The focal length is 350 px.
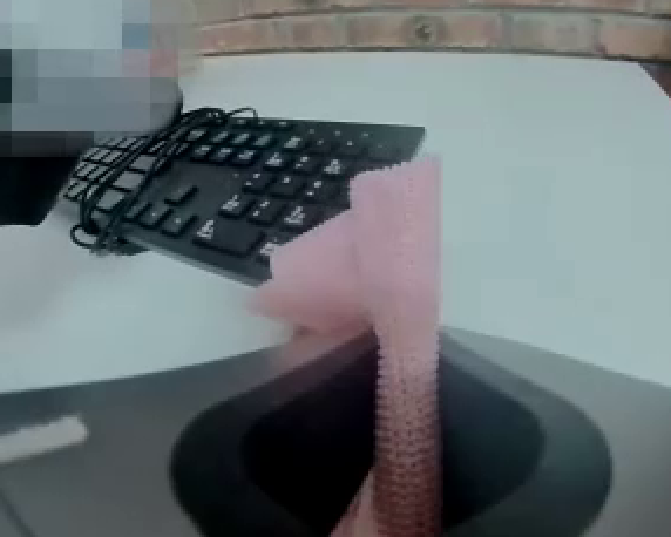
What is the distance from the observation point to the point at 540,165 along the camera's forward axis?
0.190 m

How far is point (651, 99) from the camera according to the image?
219 mm

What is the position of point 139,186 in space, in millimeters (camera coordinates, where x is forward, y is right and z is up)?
(205, -120, 43)

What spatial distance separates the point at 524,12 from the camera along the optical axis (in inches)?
12.31

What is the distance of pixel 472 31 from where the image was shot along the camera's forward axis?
1.186 feet

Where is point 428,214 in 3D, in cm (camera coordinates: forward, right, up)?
(9.4, 2.5, 1.4)

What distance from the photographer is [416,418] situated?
89 mm

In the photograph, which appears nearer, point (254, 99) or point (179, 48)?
point (254, 99)

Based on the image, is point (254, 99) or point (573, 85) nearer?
point (573, 85)

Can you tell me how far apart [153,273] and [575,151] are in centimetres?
26.7

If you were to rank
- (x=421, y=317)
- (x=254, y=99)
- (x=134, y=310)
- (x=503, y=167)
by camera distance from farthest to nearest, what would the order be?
(x=254, y=99) > (x=503, y=167) > (x=134, y=310) > (x=421, y=317)

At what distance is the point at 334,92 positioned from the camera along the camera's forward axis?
1.102ft

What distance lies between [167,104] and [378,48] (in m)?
0.419

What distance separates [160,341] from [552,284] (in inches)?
6.68

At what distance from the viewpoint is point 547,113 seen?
0.232m

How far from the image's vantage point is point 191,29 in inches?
22.41

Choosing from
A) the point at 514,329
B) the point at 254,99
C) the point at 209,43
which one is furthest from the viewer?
the point at 209,43

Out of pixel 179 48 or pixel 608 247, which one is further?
pixel 179 48

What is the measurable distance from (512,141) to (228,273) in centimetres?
19.8

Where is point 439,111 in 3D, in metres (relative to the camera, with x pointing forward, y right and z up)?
(0.266, 0.086, 0.130)

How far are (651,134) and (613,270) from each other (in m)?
0.156

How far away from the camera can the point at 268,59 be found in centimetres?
49.8

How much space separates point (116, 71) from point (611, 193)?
24.3cm
